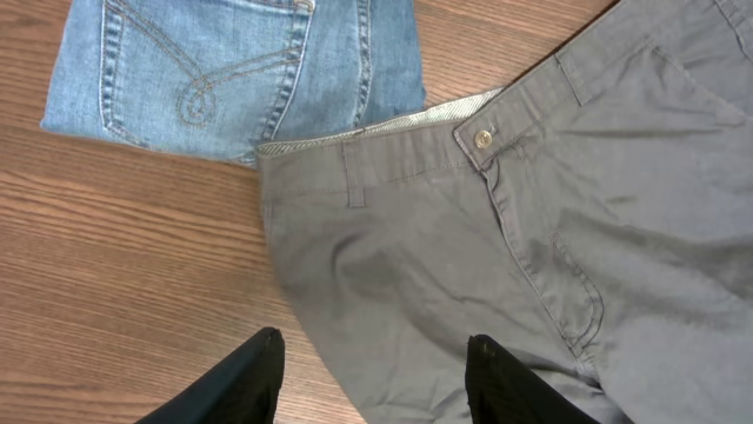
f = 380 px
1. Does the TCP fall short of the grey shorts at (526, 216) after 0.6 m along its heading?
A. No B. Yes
A
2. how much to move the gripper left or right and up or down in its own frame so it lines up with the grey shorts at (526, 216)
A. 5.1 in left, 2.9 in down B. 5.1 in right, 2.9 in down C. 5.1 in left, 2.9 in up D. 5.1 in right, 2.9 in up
B
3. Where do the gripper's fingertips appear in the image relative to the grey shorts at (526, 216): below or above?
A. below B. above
A
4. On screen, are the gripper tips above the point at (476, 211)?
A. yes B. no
B
